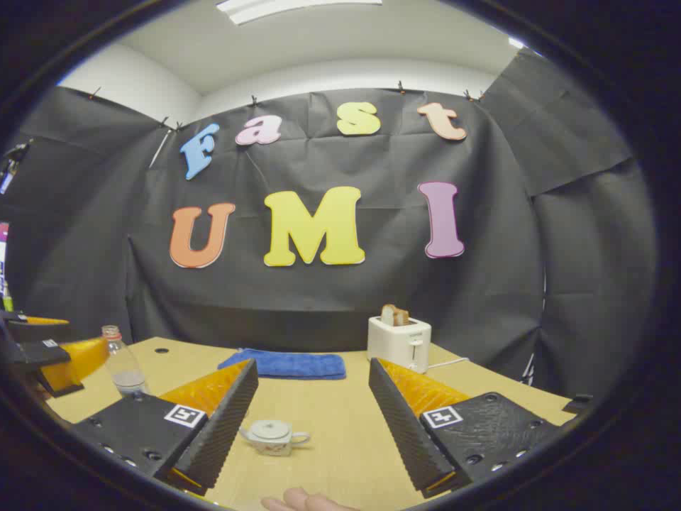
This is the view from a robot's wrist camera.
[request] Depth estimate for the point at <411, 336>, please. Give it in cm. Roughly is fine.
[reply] The depth is 50 cm.
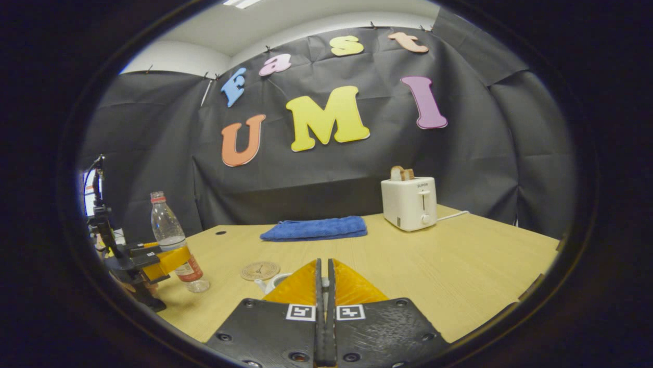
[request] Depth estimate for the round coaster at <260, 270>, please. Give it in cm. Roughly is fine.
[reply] The depth is 29 cm.
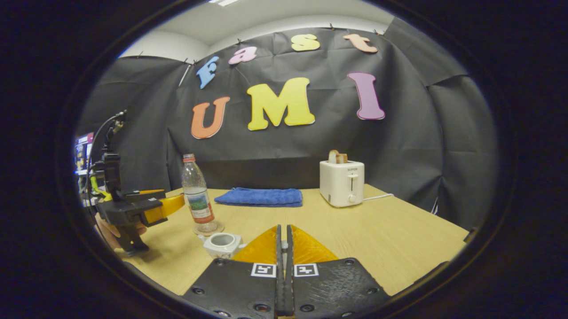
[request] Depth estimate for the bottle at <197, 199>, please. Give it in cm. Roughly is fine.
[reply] The depth is 26 cm.
